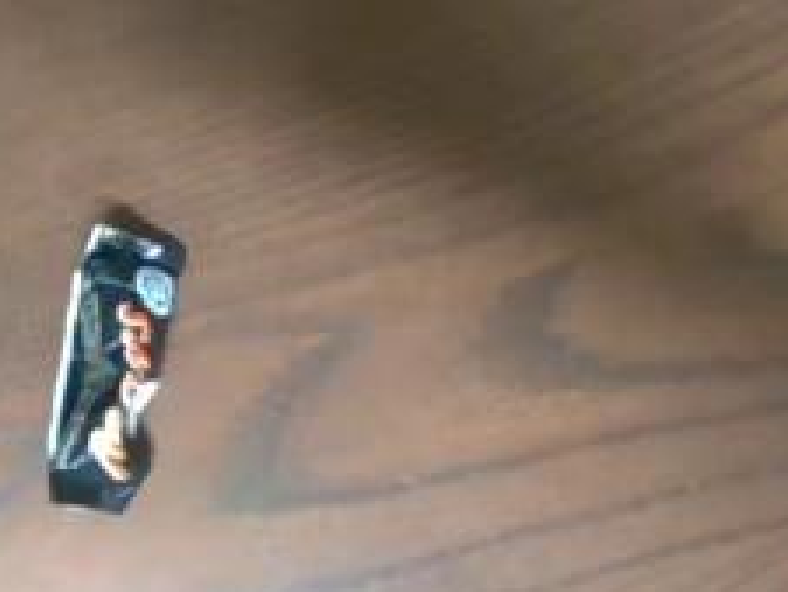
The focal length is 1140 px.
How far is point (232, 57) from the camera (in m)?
0.379
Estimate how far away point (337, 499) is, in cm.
34.7
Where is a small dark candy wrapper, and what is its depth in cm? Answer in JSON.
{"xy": [134, 260], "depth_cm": 34.9}
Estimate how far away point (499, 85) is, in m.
0.378
